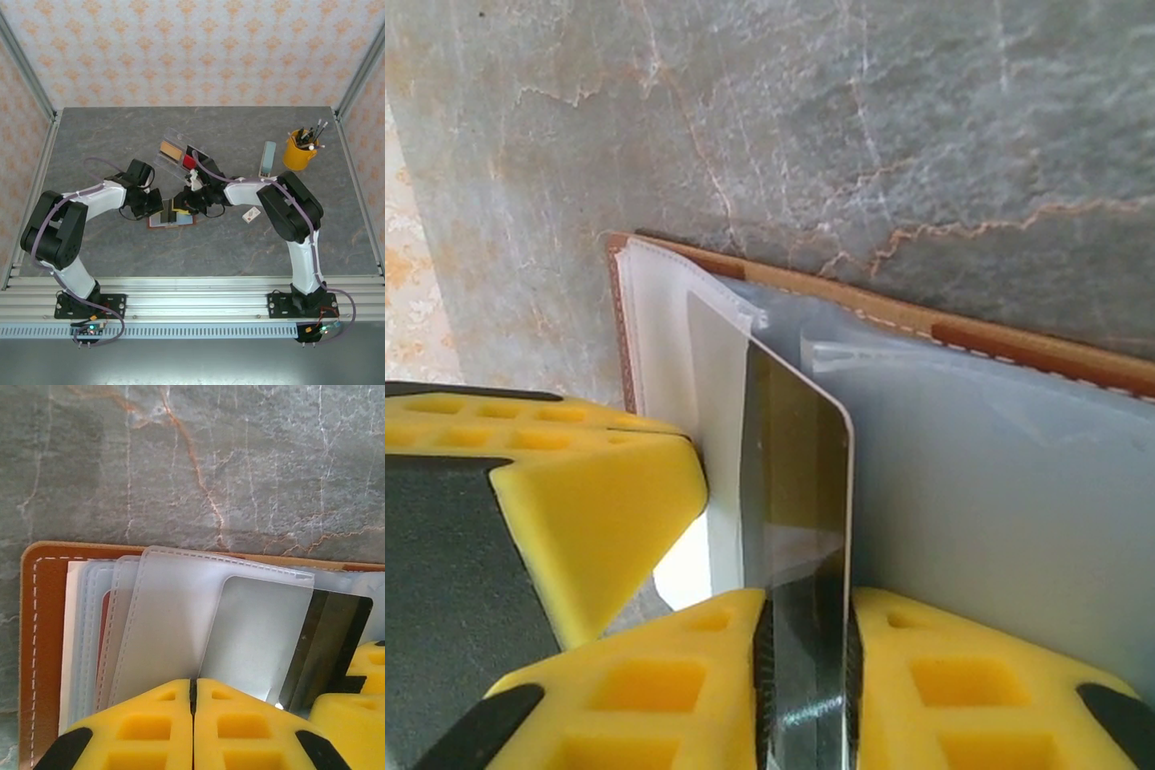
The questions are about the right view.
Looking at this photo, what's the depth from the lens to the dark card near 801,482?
3.7 in
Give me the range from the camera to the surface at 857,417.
3.3 in
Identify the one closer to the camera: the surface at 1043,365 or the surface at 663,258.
The surface at 1043,365
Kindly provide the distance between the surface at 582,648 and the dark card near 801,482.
1.4 in
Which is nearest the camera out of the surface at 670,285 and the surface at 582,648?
The surface at 582,648
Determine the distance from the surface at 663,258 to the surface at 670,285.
0.2 in
